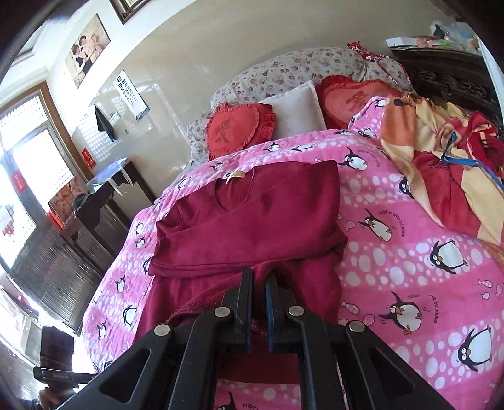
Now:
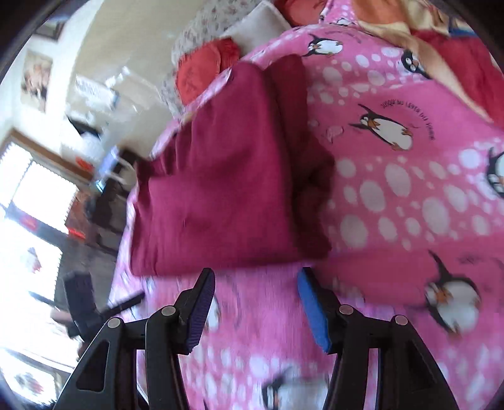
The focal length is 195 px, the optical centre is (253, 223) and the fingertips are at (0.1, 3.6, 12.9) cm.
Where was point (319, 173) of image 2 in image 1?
[338, 247]
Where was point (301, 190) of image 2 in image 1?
[327, 254]
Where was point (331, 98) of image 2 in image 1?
[350, 201]
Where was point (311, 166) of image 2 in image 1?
[335, 243]
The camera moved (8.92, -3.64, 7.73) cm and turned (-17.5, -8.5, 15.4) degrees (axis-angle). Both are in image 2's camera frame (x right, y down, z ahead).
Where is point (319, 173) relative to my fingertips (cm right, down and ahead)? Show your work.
Same point in image 1: (338, 247)
Lens distortion: too large to triangulate
Depth by eye ≈ 12.5 cm
Right of the camera ≈ 4.5 cm
Down from the camera ≈ -3.4 cm
From the fingertips = (right, down, depth) − fingertips = (4.5, -3.4, 12.5) − (0.1, 3.6, 12.9) = (4.4, -7.0, -0.4) cm
Is that point where the fingertips would close? no
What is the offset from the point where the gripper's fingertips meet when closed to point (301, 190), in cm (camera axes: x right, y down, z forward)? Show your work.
Same point in image 1: (327, 254)
Lens distortion: too large to triangulate
Depth by eye ≈ 12.7 cm
Right of the camera ≈ 3.2 cm
Down from the camera ≈ -2.3 cm
From the fingertips = (right, down, depth) − fingertips = (3.2, -2.3, 12.7) − (0.1, 3.6, 12.9) = (3.1, -5.9, -0.2) cm
Is that point where the fingertips would close? no
